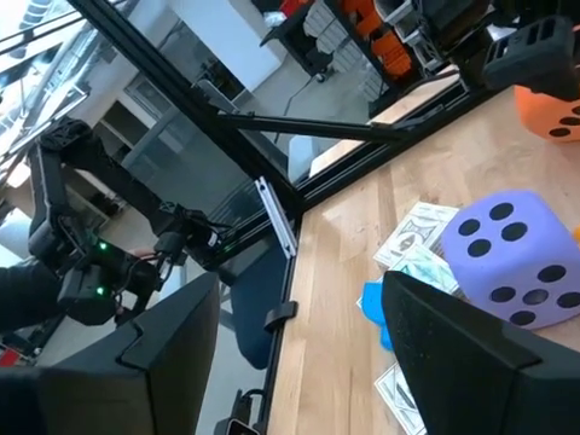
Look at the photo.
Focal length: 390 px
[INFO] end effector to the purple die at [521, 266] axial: 5.5 in
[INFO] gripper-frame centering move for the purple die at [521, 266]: right 6.5 in, then down 2.6 in
